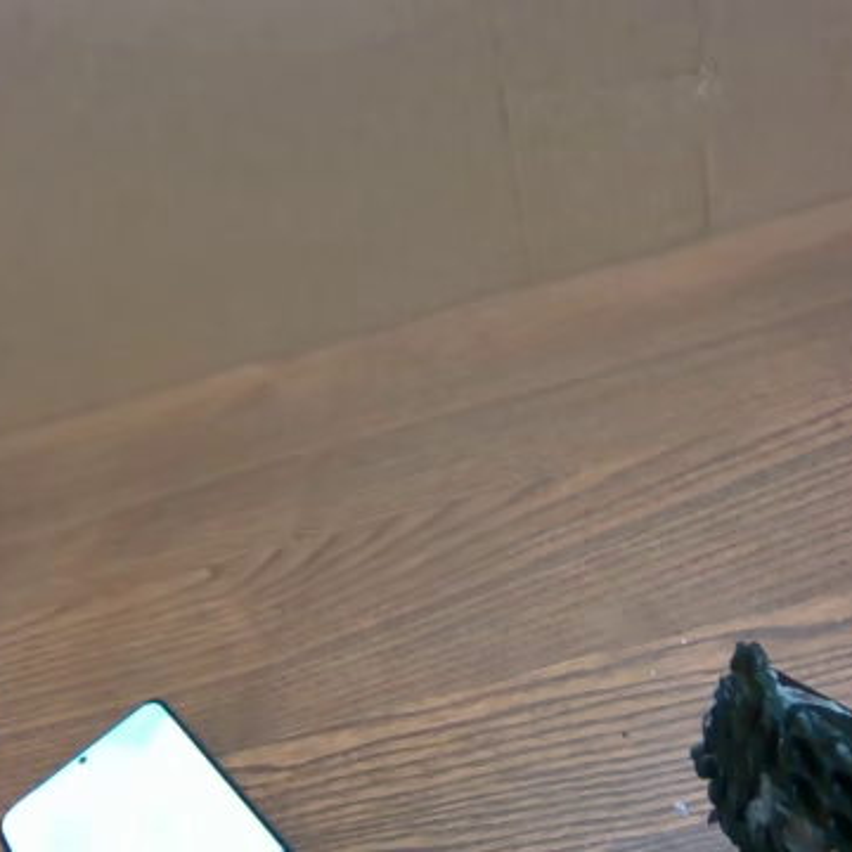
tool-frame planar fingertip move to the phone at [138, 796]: Left: 0.08 meters, down: 0.17 meters
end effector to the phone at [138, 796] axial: 0.12 meters
